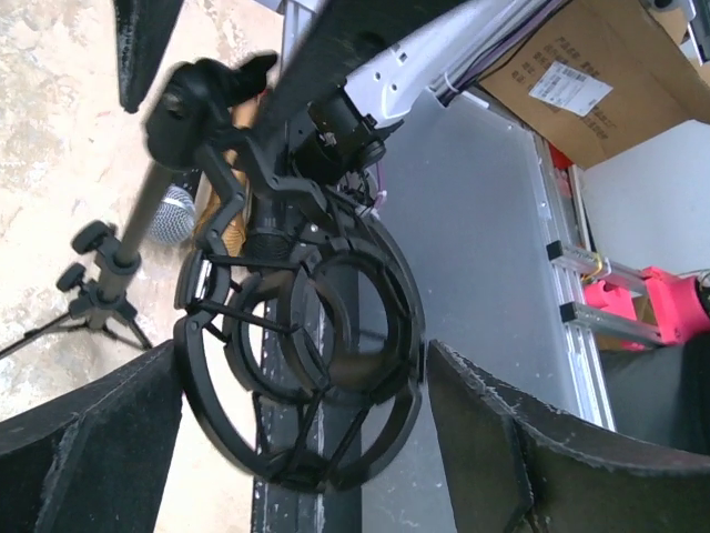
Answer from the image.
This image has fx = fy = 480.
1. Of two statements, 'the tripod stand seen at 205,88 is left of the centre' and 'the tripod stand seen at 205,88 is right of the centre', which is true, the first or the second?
the first
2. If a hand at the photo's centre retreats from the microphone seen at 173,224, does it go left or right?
right
